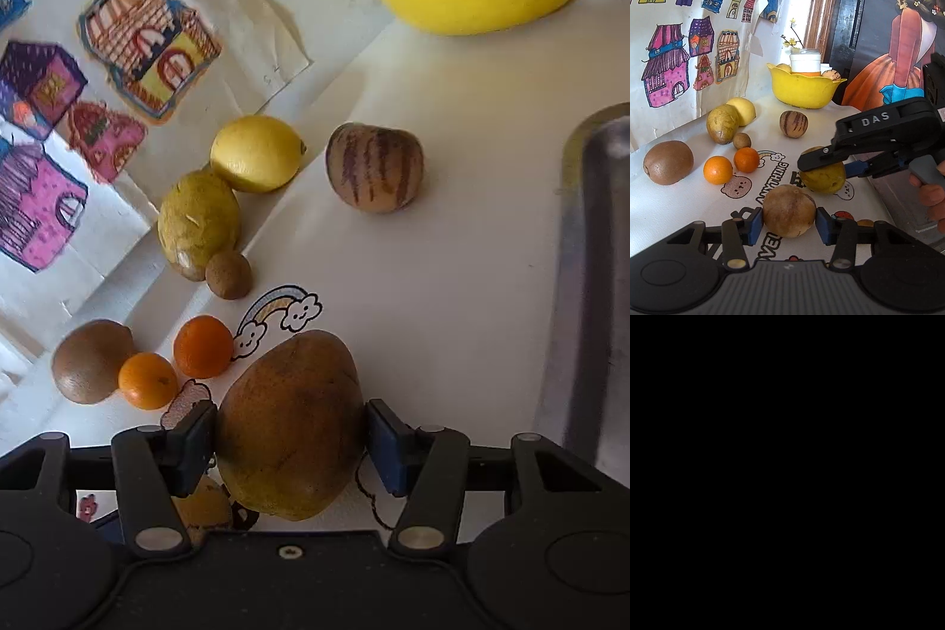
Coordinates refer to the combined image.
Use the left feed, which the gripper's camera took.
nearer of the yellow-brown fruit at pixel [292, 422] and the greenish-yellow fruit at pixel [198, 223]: The yellow-brown fruit.
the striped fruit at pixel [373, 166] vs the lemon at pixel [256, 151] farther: The lemon.
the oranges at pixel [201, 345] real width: 32mm.
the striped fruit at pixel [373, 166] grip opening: 49mm.
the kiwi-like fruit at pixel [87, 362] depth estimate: 257mm.
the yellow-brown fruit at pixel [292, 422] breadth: 42mm.
